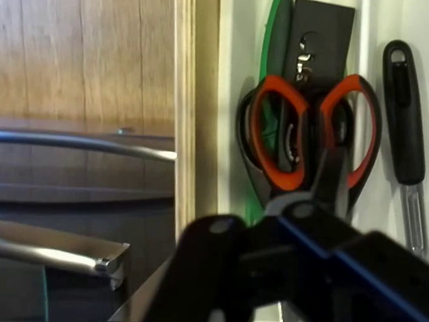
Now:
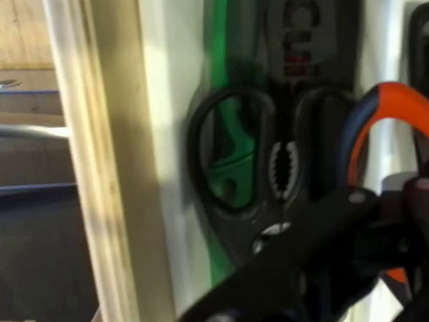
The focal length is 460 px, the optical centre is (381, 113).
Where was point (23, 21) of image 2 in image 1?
[145, 86]
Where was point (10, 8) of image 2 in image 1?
[139, 75]
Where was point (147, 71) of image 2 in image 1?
[219, 67]
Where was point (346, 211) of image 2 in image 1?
on the gripper
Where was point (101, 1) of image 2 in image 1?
[201, 20]
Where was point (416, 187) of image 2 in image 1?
on the gripper
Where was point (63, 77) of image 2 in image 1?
[177, 54]
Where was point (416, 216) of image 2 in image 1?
on the gripper
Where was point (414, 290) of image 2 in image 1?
on the gripper
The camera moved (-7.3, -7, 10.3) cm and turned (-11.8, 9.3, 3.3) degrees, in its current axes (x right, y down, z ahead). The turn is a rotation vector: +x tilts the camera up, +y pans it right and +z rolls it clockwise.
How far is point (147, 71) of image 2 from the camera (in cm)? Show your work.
Same point in image 1: (219, 67)
Lens distortion: small
Corrected for the turn = (219, 67) rotated by (11.8, -9.3, -3.3) degrees = (114, -27)
Parallax in y = -27 − 71 = -98 px
Pixels from centre = -27 − 113 = -140 px
Depth = (focal length × move down − pixels from centre × move ahead) ÷ parallax = (460 × (-7) − (-140) × 10.3) ÷ (-98) = (-3220 − (-1442)) ÷ (-98) = -1778 ÷ (-98) = 18.1 cm
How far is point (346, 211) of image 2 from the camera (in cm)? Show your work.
Same point in image 1: it moves with the camera, so can't triangulate
Estimated depth ≈ 11.3 cm
